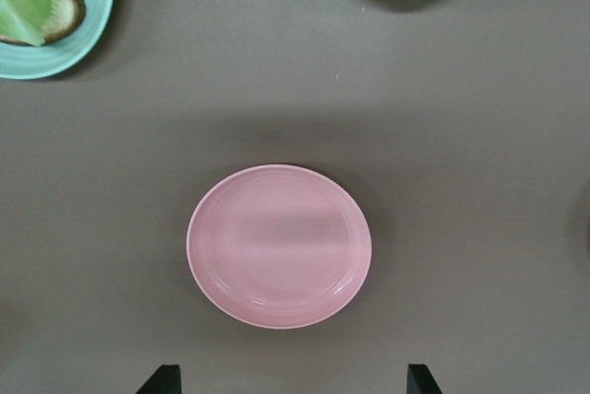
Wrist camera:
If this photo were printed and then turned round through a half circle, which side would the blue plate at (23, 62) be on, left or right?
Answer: Right.
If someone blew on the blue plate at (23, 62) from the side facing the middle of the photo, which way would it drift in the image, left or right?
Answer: Left.
